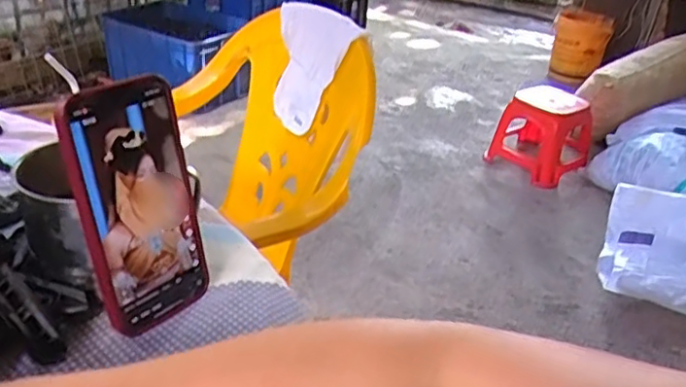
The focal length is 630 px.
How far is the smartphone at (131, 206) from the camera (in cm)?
40.7
